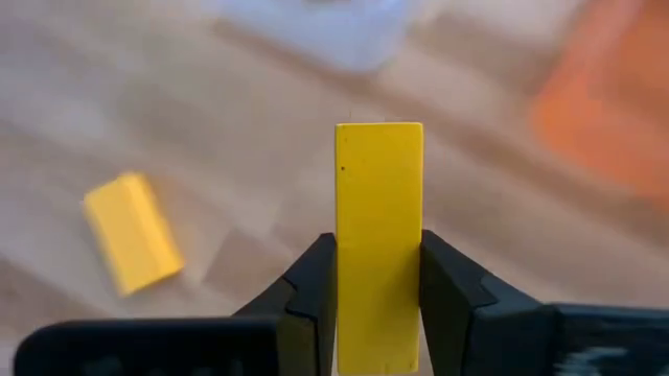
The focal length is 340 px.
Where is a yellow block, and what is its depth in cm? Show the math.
Position in the image: (379, 147)
Opposite edges: (338, 248), (418, 248)
Size in pixels = 418 - 338 = 80 px
Real size ≈ 2.2 cm
Distance = focal length × real size / size in pixels = 340 × 2.2 / 80 = 9.4 cm
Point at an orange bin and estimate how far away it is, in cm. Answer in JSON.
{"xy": [600, 114], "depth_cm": 19.1}
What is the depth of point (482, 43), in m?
0.198
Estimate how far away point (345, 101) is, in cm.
20.0
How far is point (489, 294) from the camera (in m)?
0.066
